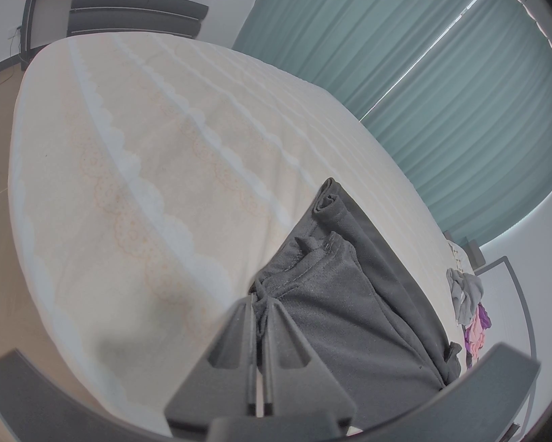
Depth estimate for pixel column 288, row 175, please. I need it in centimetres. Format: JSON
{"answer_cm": 17.7}
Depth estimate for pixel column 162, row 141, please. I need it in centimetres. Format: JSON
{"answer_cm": 10.9}
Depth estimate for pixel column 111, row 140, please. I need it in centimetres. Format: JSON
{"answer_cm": 8.3}
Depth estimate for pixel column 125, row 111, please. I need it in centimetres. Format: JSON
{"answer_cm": 9.7}
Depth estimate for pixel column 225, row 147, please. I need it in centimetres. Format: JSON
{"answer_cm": 14.4}
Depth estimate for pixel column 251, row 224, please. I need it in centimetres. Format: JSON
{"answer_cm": 12.2}
